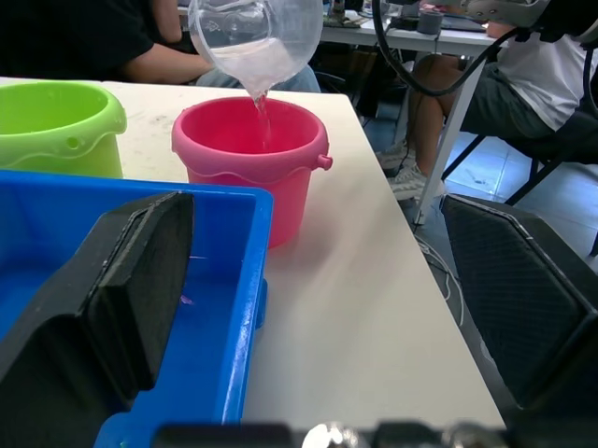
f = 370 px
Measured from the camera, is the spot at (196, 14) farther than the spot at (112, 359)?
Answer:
yes
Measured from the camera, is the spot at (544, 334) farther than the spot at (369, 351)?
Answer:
no
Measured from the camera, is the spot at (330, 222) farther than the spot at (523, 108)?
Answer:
no
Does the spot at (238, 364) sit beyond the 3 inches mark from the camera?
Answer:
yes
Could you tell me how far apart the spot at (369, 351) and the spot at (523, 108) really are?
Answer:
Roughly 50.9 inches.
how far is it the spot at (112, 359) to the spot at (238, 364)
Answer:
3.4 inches or so.
